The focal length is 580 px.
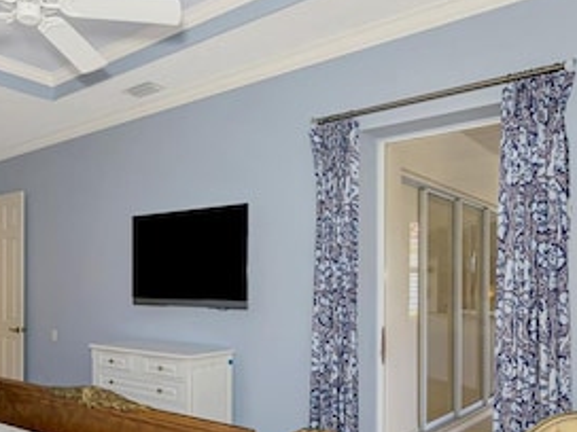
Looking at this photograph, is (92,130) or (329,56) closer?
(329,56)

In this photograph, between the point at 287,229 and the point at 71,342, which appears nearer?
the point at 287,229

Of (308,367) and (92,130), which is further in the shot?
(92,130)

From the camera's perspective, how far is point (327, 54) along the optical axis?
382cm

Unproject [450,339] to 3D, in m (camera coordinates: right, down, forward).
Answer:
(1.41, 1.15, 5.41)

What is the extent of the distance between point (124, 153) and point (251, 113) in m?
1.32

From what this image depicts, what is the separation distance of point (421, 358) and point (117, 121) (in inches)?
125

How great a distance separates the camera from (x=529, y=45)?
10.6 ft

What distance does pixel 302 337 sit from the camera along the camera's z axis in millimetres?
3729

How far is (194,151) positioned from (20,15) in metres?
2.15

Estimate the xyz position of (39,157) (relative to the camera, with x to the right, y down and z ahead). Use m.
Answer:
(-2.50, -0.58, 5.57)

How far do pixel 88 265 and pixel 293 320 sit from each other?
221cm

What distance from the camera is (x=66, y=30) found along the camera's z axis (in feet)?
8.30

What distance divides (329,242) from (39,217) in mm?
3278

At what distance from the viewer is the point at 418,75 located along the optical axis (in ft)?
11.6

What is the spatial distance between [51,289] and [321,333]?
2.99 m

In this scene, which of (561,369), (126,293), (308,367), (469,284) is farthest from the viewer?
(469,284)

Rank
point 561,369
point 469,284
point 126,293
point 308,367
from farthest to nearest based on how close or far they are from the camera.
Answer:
1. point 469,284
2. point 126,293
3. point 308,367
4. point 561,369

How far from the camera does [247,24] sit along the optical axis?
3492mm

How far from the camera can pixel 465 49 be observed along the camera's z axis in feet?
11.1

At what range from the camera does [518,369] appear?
2.97 metres

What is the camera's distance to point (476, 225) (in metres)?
6.03

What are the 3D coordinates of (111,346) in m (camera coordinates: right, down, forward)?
(-1.32, 0.97, 4.05)
